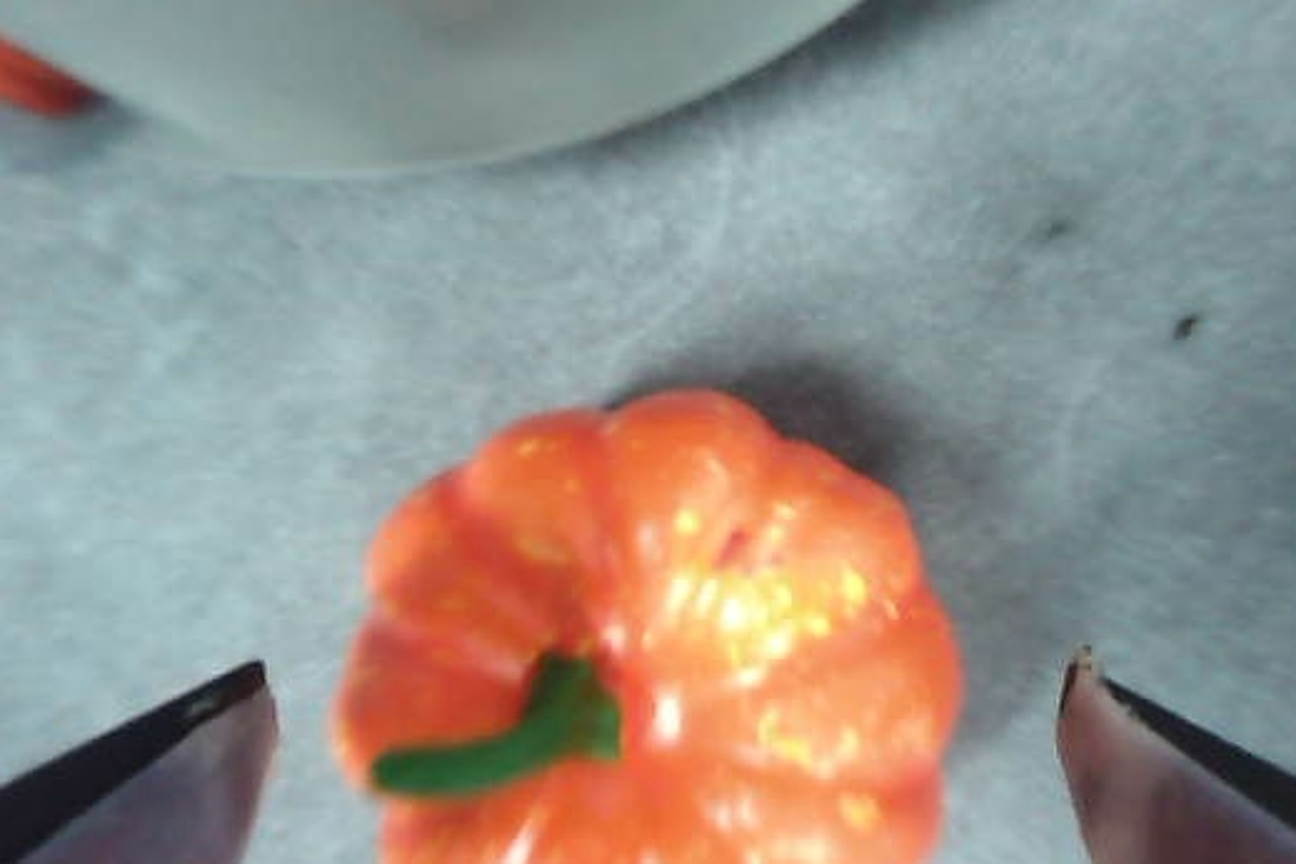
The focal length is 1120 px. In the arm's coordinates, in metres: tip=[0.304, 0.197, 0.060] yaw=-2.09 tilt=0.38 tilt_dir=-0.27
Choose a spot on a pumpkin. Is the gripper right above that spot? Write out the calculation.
Pumpkin: at (652, 692)
Spot straight below the gripper: (672, 690)
Offset right in the image ≈ -0.002 m
Offset up in the image ≈ 0.000 m
Image right, in the arm's axes = (cos(yaw), sin(yaw)) = (cos(-2.09), sin(-2.09)) = (-0.496, -0.868)
Image up, in the arm's axes = (-sin(yaw), cos(yaw)) = (0.868, -0.496)
Move = offset right × image right + offset up × image up = -0.002 × (-0.496, -0.868) + 0.000 × (0.868, -0.496) = (0.001, 0.002) m
New position = tip + move = (0.304, 0.197) + (0.001, 0.002) = (0.305, 0.199) m
Length of the move = √(0.001² + 0.002²) = 0.002 m
Lined up (within 0.02 m)? 0.002 < 0.02, so yes
